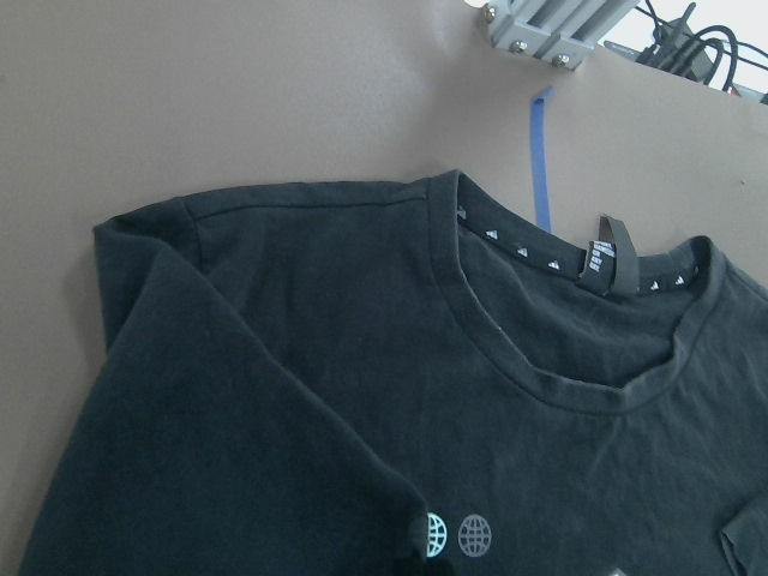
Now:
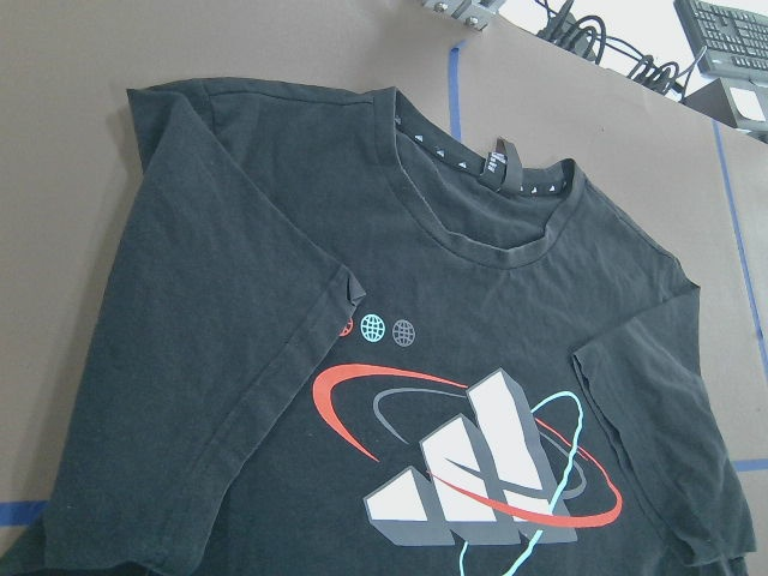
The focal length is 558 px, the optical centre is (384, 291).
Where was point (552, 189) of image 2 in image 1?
[680, 281]
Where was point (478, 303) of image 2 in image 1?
[582, 471]
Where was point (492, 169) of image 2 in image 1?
[596, 268]
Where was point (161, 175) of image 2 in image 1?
[114, 355]
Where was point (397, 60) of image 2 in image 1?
[461, 127]
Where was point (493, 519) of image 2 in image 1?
out of view
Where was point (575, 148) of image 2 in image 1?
[707, 213]
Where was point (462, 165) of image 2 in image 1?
[553, 265]
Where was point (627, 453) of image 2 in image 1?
out of view
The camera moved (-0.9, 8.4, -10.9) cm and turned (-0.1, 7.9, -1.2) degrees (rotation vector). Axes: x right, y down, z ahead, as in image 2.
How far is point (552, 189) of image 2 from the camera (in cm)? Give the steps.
Match in image 1: (680, 281)
Lens distortion: small
With the camera's turn undone = (680, 281) rotated by (0.1, -7.9, 1.2) degrees = (588, 286)
Disparity in y = 286 − 189 = 97 px
Pixels from centre = 286 − 291 = -5 px
Depth = (focal length × move down − pixels from centre × move ahead) ÷ disparity = (558 × 8.4 − (-5) × (-10.9)) ÷ 97 = (4687.2 − 54.5) ÷ 97 = 4632.7 ÷ 97 = 47.8 cm
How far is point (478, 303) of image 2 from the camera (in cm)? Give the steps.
Match in image 1: (582, 471)
Lens distortion: small
With the camera's turn undone = (582, 471) rotated by (0.1, -7.9, 1.2) degrees = (495, 466)
Disparity in y = 466 − 303 = 163 px
Pixels from centre = 466 − 291 = 175 px
Depth = (focal length × move down − pixels from centre × move ahead) ÷ disparity = (558 × 8.4 − 175 × (-10.9)) ÷ 163 = (4687.2 − (-1907.5)) ÷ 163 = 6594.7 ÷ 163 = 40.5 cm
